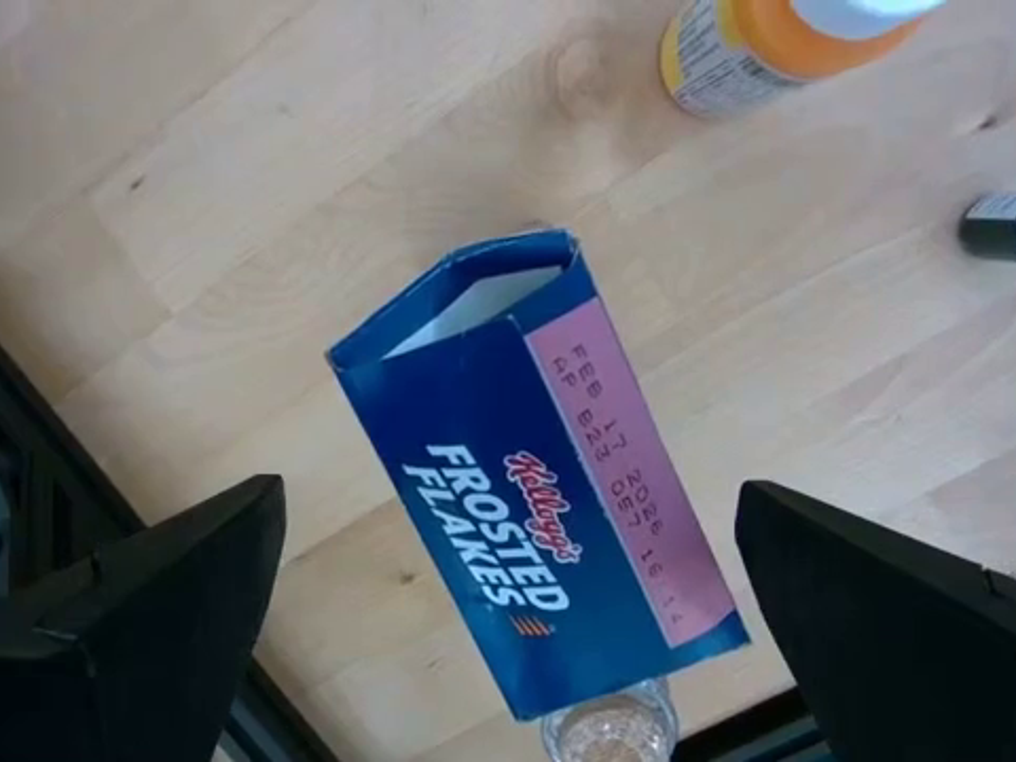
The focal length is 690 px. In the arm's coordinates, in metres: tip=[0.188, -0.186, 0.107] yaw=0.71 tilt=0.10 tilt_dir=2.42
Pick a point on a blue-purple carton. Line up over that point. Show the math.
Blue-purple carton: pixel (534, 509)
Where the gripper would land: (507, 507)
Offset right in the picture ≈ 0.004 m
Offset up in the picture ≈ 0.003 m
Picture right, in the arm's axes = (cos(yaw), sin(yaw)) = (cos(0.71), sin(0.71)) = (0.758, 0.652)
Picture up, in the arm's axes = (-sin(yaw), cos(yaw)) = (-0.652, 0.758)
Move = offset right × picture right + offset up × picture up = 0.004 × (0.758, 0.652) + 0.003 × (-0.652, 0.758) = (0.001, 0.005) m
Goal = tip + move = (0.188, -0.186) + (0.001, 0.005) = (0.189, -0.181) m
Length of the move = √(0.001² + 0.005²) = 0.005 m
Lined up before the move (within 0.02 m)? 0.005 < 0.02, so yes
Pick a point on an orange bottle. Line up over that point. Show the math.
Orange bottle: pixel (756, 43)
Where the gripper would land: (507, 507)
Offset right in the picture ≈ 0.050 m
Offset up in the picture ≈ 0.077 m
Picture right, in the arm's axes = (cos(yaw), sin(yaw)) = (cos(0.71), sin(0.71)) = (0.758, 0.652)
Picture up, in the arm's axes = (-sin(yaw), cos(yaw)) = (-0.652, 0.758)
Move = offset right × picture right + offset up × picture up = 0.050 × (0.758, 0.652) + 0.077 × (-0.652, 0.758) = (-0.012, 0.091) m
Goal = tip + move = (0.188, -0.186) + (-0.012, 0.091) = (0.176, -0.095) m
Length of the move = √((-0.012)² + 0.091²) = 0.092 m
Lined up before the move (within 0.02 m)? 0.092 ≥ 0.02, so no
